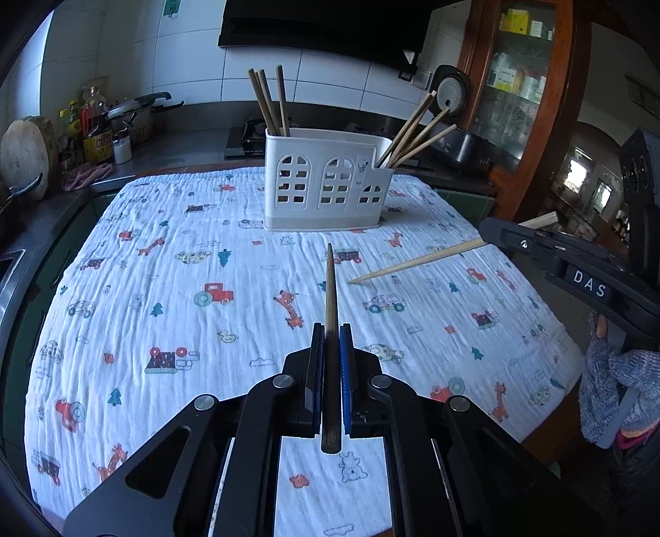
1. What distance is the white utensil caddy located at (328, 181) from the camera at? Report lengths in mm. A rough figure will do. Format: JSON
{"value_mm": 341}
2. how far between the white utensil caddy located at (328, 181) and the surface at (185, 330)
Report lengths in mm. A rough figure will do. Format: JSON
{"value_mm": 261}
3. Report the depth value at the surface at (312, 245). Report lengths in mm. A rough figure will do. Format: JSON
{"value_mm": 353}
